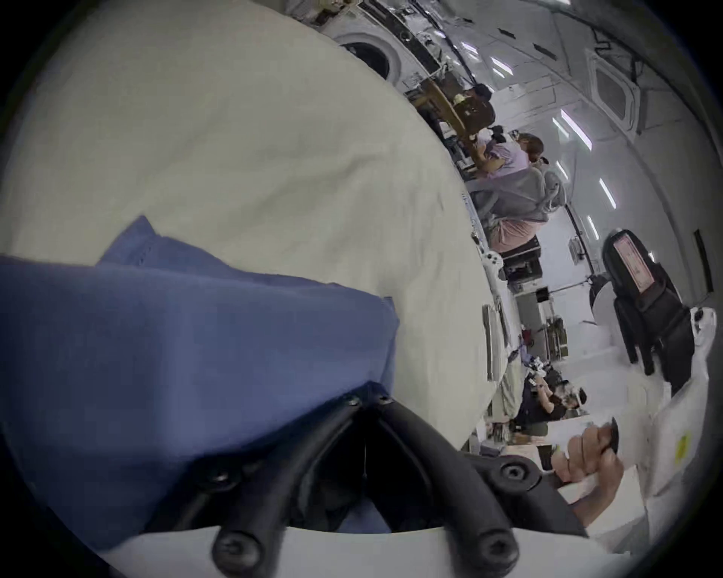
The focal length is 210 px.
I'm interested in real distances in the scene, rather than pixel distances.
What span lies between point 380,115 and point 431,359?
15.56 inches

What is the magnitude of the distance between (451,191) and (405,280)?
0.47 meters

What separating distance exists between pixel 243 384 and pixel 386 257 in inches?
5.75

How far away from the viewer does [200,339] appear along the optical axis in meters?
0.07

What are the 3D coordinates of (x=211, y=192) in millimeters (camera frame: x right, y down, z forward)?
(-74, -48, 81)

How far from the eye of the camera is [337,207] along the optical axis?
0.499 ft

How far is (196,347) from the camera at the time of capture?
0.06 metres

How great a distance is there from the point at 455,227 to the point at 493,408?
1642 mm

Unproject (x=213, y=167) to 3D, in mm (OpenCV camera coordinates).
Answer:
(-78, -64, 83)

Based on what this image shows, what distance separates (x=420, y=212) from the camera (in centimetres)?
27.4

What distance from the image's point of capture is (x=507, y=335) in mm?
537

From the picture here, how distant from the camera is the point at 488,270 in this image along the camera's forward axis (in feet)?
1.78

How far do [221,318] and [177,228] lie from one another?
0.147 ft

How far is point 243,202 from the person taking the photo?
0.312 ft

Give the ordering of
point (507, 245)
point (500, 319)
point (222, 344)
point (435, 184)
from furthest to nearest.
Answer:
point (507, 245)
point (500, 319)
point (435, 184)
point (222, 344)

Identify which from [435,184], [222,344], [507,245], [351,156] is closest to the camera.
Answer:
[222,344]

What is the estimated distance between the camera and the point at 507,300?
61.6cm

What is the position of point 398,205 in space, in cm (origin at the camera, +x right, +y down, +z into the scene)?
(4.1, -9.5, 22.7)

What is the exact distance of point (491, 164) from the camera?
42.33 inches

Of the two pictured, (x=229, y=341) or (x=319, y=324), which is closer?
(x=229, y=341)

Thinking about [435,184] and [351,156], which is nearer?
[351,156]

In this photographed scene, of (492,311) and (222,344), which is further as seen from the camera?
(492,311)

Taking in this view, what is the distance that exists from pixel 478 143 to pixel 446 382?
1719 millimetres
